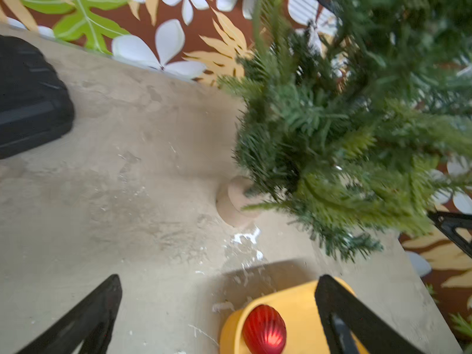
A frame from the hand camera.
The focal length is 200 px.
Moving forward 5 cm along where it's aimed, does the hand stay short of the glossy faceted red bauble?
Yes.
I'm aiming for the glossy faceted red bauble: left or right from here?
Right.
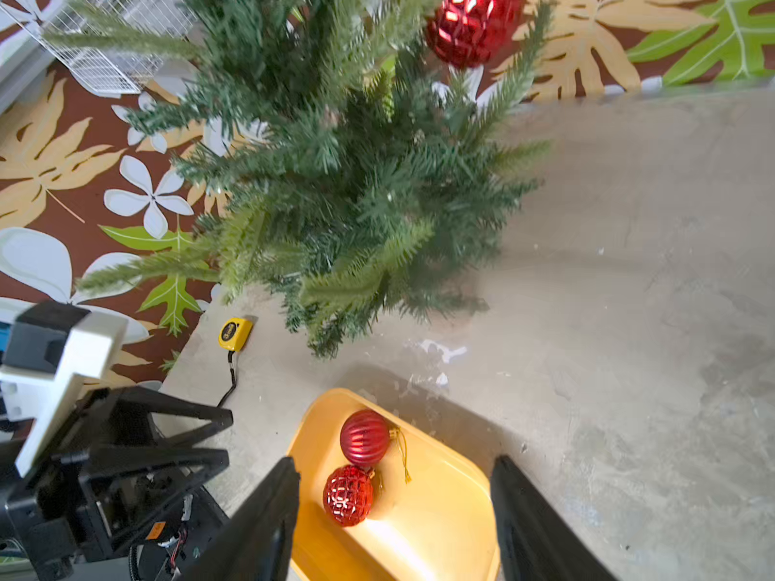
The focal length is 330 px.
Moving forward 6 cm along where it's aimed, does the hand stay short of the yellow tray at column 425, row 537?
Yes.
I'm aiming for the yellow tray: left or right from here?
Right.
